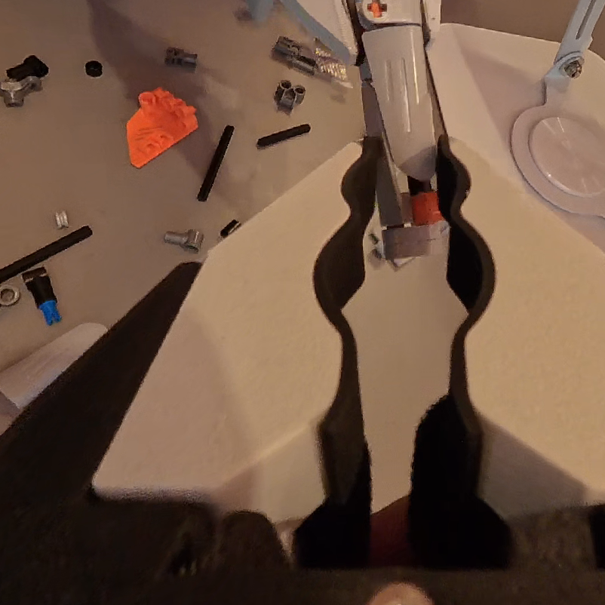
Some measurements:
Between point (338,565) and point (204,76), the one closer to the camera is point (338,565).
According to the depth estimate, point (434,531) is 25.5 centimeters from the camera.
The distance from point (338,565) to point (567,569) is 21.5 centimeters.
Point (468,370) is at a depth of 7.6 centimeters.
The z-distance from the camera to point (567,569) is 5.4 centimeters.
